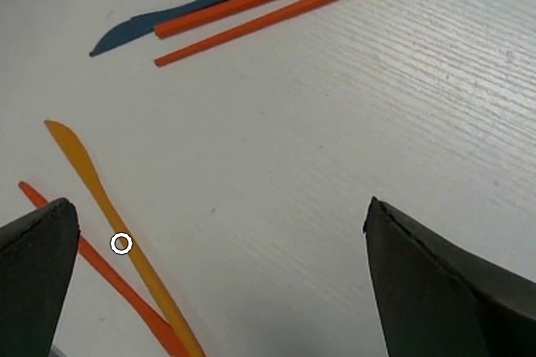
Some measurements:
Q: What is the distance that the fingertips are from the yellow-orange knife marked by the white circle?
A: Roughly 19.5cm.
